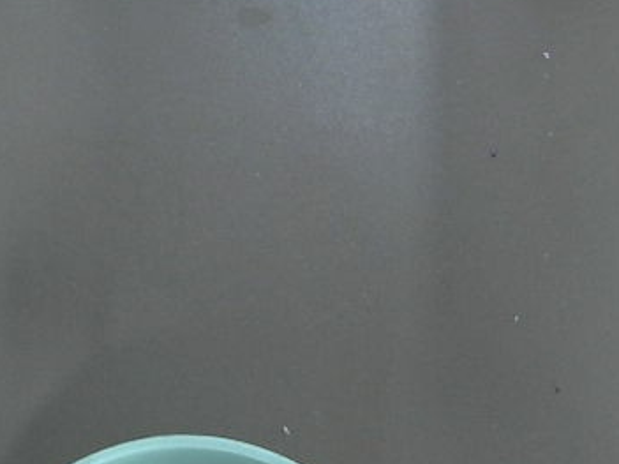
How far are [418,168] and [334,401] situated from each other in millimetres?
90

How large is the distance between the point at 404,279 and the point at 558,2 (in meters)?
0.122

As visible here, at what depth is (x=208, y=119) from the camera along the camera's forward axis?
0.304 metres

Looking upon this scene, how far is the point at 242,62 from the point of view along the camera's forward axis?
1.013 feet

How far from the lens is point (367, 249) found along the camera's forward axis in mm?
298

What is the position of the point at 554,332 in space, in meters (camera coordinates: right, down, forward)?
(0.085, 0.035, 0.296)

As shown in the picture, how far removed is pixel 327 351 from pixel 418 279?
0.042 m

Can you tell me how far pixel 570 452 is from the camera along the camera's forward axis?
289 millimetres

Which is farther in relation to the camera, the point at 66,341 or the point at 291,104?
the point at 291,104

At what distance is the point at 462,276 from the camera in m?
0.298

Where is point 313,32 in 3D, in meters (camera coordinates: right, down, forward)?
(0.001, -0.076, 0.313)

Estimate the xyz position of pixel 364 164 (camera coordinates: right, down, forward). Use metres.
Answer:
(0.020, -0.025, 0.304)

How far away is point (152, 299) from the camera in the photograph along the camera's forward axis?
0.950 feet

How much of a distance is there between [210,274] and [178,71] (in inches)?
3.11

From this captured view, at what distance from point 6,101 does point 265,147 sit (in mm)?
100

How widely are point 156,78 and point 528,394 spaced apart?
0.176 meters

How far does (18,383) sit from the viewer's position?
28.0 centimetres

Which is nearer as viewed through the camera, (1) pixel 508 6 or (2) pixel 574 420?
(2) pixel 574 420

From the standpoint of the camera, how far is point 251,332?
290mm

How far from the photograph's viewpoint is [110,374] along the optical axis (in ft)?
0.930

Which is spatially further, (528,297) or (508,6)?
(508,6)
